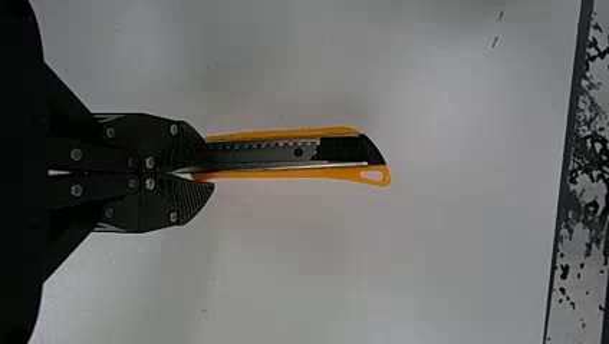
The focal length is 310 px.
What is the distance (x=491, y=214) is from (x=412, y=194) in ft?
0.36

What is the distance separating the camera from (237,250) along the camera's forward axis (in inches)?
9.89

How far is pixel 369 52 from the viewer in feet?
1.00

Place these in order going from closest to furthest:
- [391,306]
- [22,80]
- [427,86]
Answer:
[22,80] < [391,306] < [427,86]

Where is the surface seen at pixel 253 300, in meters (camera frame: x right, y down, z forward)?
(-0.045, 0.106, 0.253)

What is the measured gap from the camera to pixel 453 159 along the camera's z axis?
0.33 meters

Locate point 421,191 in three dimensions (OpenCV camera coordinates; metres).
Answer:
(0.114, 0.021, 0.317)

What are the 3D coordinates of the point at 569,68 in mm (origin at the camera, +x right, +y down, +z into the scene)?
(345, -137, 411)

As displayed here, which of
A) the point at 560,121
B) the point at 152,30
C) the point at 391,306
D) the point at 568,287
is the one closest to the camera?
the point at 152,30

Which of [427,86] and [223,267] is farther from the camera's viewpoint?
[427,86]

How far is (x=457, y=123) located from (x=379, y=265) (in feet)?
0.58

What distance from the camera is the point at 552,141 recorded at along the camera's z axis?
1.282ft

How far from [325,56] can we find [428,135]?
134 millimetres

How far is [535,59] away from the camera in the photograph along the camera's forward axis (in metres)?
0.39

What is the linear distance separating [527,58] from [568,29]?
9.4 centimetres

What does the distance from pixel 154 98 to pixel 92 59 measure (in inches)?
1.90

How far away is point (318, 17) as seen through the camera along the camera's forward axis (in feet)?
0.95

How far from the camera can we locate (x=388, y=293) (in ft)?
0.97

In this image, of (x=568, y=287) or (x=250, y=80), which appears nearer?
(x=250, y=80)

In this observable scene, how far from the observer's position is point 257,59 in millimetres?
267

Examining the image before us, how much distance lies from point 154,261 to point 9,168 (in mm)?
144

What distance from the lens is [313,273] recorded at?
27.2 centimetres
